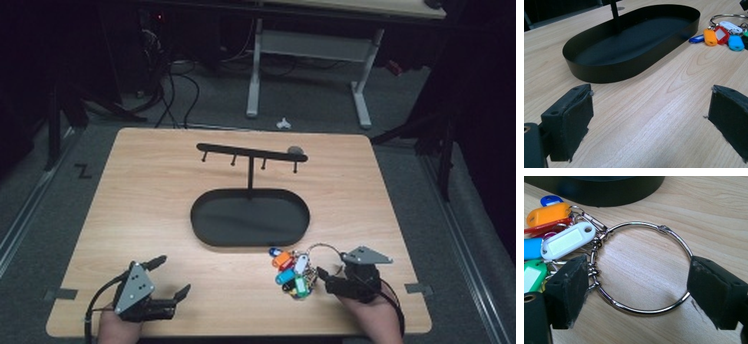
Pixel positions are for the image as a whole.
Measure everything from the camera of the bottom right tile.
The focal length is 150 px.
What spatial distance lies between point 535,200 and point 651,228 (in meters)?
0.14

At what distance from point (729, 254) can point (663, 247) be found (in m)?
0.06

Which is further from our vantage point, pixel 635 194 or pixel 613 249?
pixel 635 194

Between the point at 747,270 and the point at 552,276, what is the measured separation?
0.15 m

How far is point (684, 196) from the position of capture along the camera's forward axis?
0.592 ft

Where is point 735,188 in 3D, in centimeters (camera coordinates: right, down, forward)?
(12.1, -8.7, 19.2)

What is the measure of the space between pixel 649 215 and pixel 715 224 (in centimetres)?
6.8

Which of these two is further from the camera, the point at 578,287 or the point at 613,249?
the point at 613,249

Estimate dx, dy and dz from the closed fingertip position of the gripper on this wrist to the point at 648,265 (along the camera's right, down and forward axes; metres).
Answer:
(0.010, -0.002, 0.020)

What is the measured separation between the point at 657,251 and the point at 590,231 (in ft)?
0.20

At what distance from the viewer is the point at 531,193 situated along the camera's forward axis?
0.563 feet

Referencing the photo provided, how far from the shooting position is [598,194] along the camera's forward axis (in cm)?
15.0

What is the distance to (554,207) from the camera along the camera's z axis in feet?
0.47

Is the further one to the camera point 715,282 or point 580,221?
point 580,221

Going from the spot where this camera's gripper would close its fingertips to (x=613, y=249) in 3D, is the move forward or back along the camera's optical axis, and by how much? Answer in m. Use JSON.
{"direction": "forward", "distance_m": 0.026}

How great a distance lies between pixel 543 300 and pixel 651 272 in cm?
8.8

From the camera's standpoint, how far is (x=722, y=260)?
139mm

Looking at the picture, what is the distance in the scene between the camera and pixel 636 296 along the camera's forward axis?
11.8 cm

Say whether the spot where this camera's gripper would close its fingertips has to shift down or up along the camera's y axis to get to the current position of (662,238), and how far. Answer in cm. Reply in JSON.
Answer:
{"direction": "up", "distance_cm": 2.7}

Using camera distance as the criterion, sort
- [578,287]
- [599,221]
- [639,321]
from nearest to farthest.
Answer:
[578,287]
[639,321]
[599,221]

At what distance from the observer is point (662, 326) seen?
0.359ft

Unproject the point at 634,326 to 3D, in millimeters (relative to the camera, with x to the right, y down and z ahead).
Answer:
(-1, 47, 108)

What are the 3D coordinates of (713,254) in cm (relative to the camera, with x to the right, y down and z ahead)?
(7.0, -0.5, 14.2)

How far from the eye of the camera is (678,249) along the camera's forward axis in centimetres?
14.3

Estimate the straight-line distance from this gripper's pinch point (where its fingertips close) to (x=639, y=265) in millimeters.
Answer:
19

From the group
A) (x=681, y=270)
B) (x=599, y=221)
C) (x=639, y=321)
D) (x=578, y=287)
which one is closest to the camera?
(x=578, y=287)

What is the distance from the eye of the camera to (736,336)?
109mm
